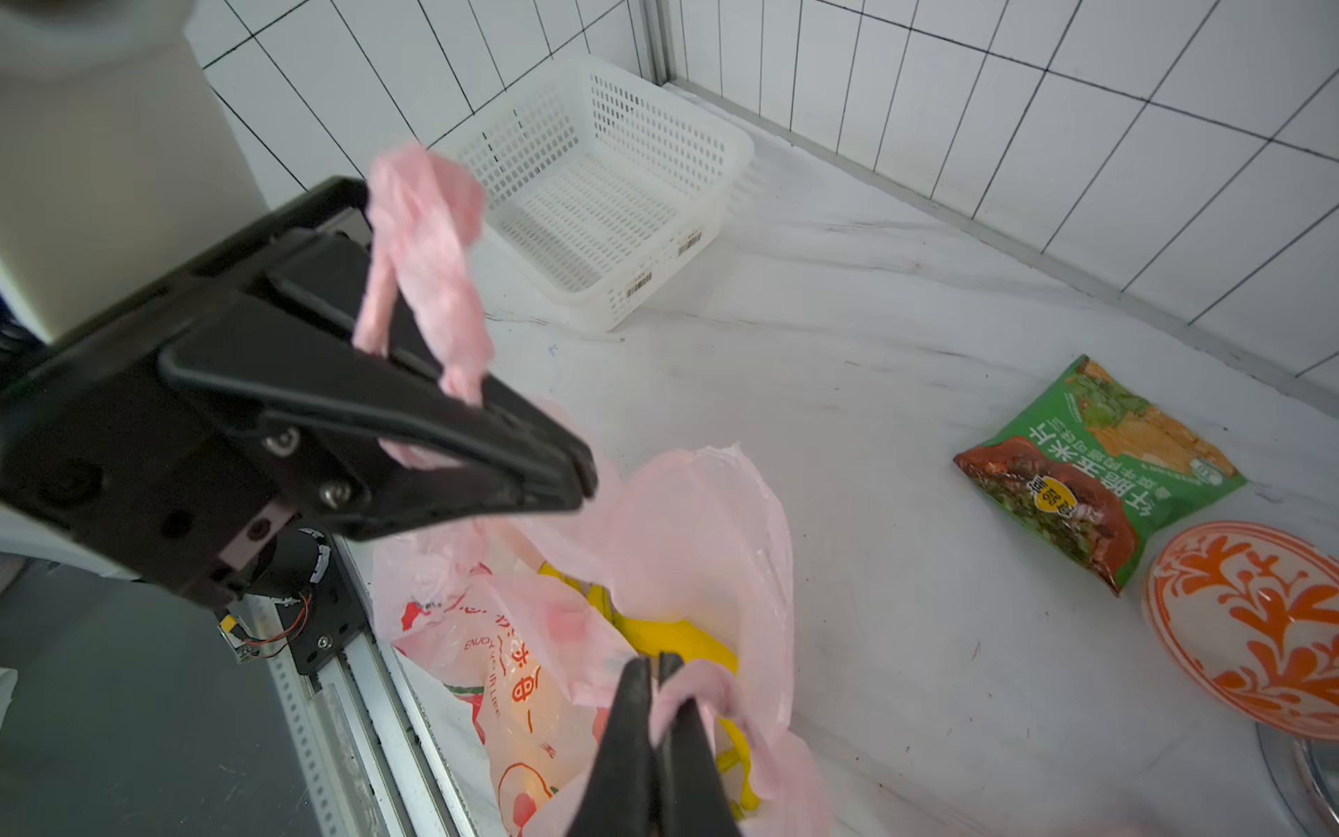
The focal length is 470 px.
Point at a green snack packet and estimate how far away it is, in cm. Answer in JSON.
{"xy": [1095, 466], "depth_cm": 36.2}
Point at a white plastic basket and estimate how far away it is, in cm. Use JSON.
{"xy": [607, 167], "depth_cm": 66.0}
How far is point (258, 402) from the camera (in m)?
0.096
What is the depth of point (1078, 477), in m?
0.359
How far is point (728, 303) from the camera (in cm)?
52.9
